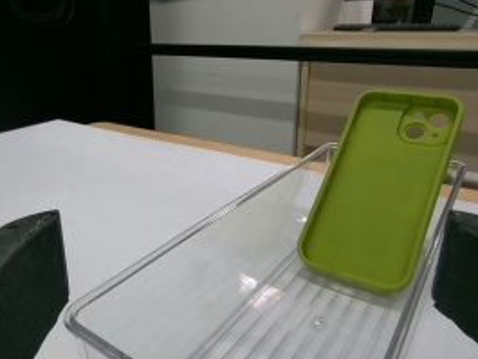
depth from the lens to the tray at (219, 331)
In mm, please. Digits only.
223
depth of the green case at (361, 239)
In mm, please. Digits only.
265
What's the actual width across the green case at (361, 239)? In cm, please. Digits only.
7.4
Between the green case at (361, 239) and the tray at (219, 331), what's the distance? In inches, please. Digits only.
4.6
